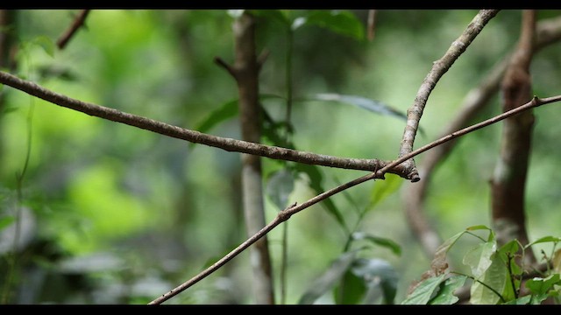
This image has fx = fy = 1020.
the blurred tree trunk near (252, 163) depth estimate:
6 ft.
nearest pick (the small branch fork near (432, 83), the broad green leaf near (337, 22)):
The small branch fork.
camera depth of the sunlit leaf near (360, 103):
6 ft.
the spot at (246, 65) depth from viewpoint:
6 ft.
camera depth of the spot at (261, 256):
6 ft.
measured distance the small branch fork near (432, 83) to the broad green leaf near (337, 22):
2 ft.
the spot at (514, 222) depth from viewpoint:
6 ft.
